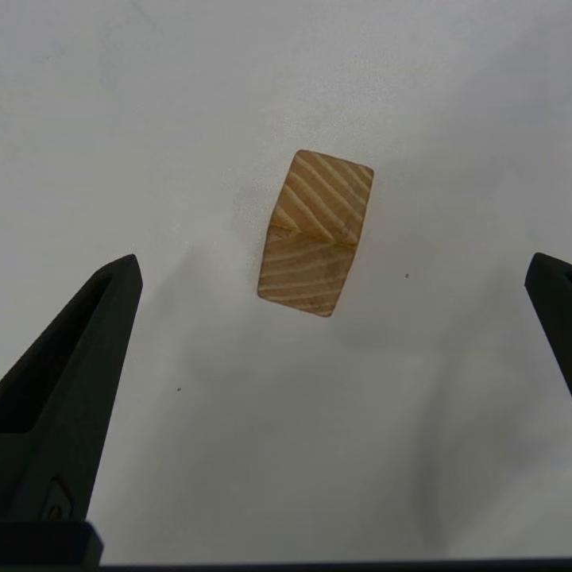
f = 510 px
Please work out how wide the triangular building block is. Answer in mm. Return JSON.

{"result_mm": 24}

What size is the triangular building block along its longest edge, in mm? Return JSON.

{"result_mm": 48}

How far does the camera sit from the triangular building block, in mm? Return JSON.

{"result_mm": 137}

